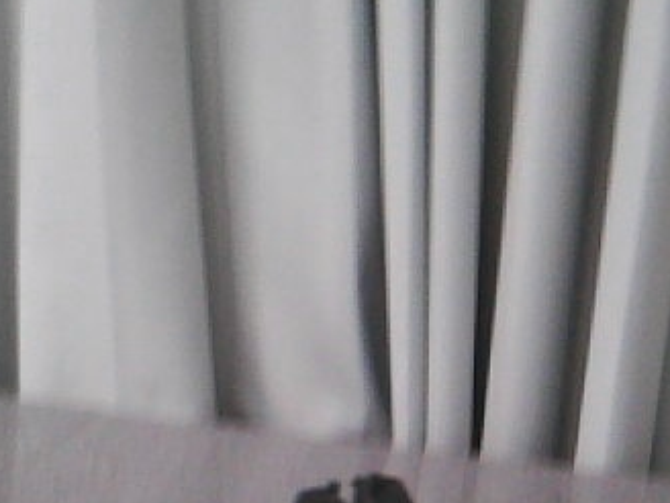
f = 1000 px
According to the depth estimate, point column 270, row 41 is 629 mm from the camera.
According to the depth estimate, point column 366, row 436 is 659 mm from the camera.
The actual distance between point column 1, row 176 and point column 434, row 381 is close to 315 mm.
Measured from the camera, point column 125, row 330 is 633 mm away.
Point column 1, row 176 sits 670 mm from the camera.
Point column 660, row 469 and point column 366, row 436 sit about 192 mm from each other.
